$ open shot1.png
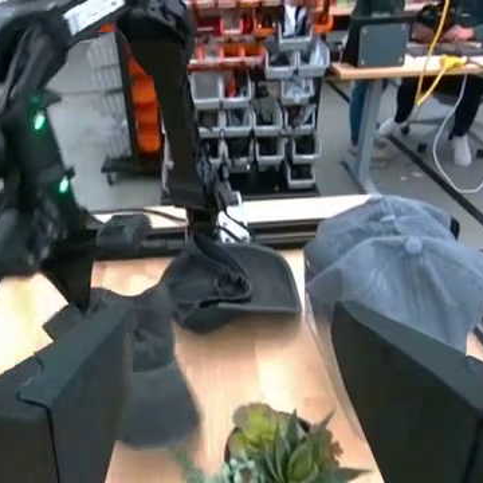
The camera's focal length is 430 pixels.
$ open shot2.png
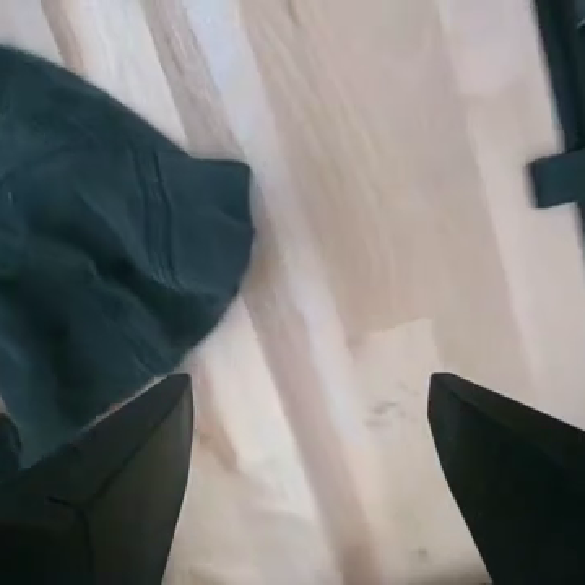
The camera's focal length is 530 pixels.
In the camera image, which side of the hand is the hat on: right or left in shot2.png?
Left.
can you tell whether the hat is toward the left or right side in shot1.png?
Right.
